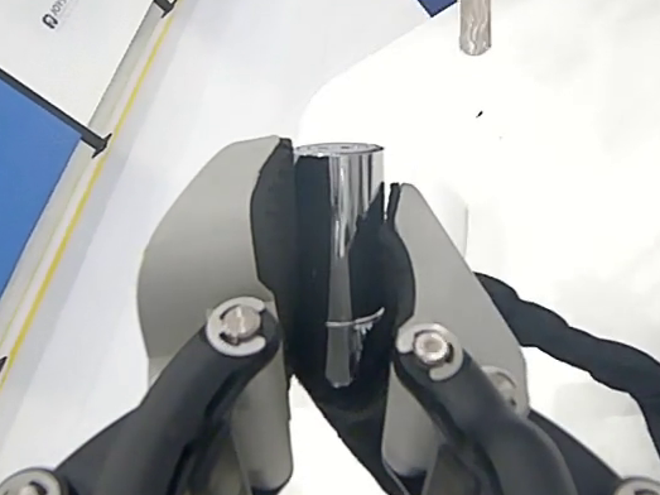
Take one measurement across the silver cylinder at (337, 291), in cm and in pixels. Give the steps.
Real size ≈ 4.5 cm
Opposite edges: (336, 389), (341, 144)
Apparent size = sqrt((341 - 336)^2 + (389 - 144)^2) = 245 px
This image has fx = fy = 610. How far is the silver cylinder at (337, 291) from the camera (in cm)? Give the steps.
Distance from the camera = focal length * real size / apparent size = 610 * 4.5 / 245 = 11.2 cm
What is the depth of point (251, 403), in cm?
7.9
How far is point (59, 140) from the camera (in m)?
3.429
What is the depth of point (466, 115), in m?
0.539
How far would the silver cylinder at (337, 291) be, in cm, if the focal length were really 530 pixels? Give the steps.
Distance from the camera = focal length * real size / apparent size = 530 * 4.5 / 245 = 9.7 cm
